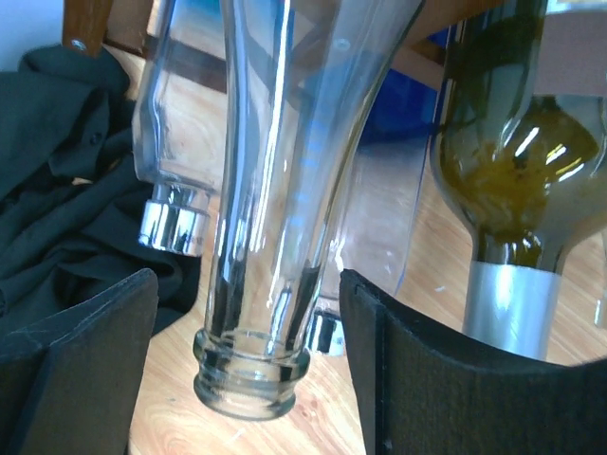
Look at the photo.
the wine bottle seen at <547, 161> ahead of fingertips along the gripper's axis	2 cm.
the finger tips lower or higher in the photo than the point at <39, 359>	Higher.
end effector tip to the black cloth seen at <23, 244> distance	28 cm.
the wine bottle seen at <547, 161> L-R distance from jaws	Right by 10 cm.
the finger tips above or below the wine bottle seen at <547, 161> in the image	Below.
